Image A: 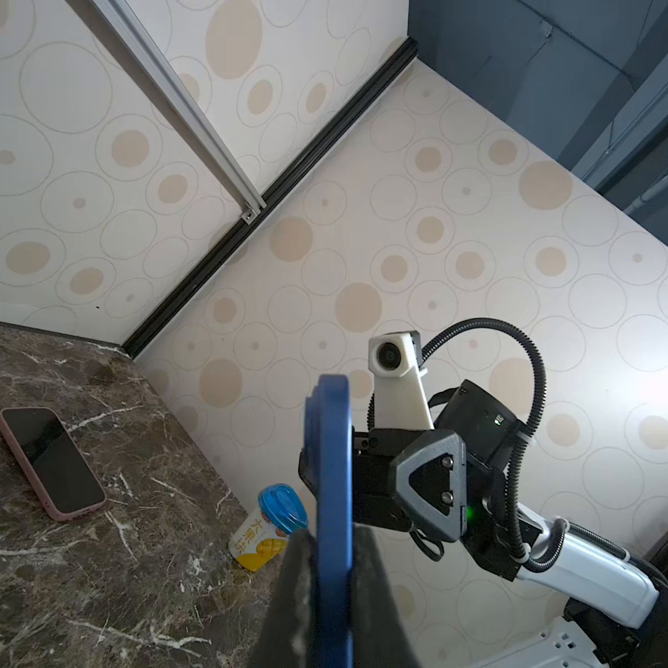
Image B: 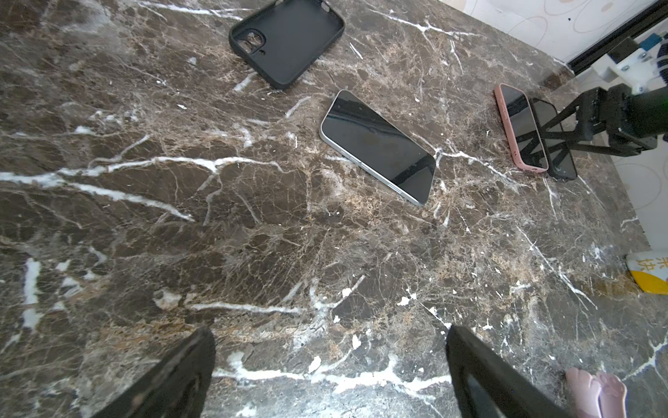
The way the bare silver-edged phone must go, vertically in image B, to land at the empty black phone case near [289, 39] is up.
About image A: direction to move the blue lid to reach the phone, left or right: left
